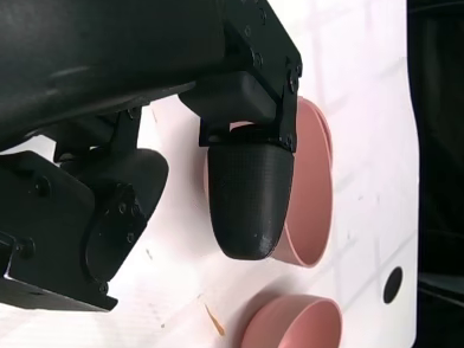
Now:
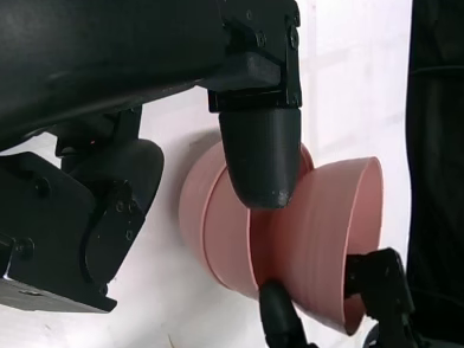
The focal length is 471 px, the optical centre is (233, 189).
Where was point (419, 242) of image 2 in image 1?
[426, 183]
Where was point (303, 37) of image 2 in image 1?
out of view
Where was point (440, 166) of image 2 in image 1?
[441, 106]
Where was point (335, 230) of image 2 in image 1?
moved
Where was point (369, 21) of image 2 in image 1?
out of view
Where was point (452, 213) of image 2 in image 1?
[456, 151]
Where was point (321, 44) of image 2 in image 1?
[321, 0]
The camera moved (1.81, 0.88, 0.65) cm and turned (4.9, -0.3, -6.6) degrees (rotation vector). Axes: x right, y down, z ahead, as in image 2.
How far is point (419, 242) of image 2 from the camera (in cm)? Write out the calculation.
Match in image 1: (426, 183)
Lens distortion: small
Without the rotation = (426, 183) rotated by (-4.9, 0.3, 6.6) degrees = (427, 246)
Shift in x = 427 - 419 = 8 px, too small to triangulate
Depth by eye ≈ 103.8 cm
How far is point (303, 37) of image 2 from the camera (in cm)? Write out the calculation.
Match in image 1: out of view, so can't triangulate
Depth by eye ≈ 40.9 cm
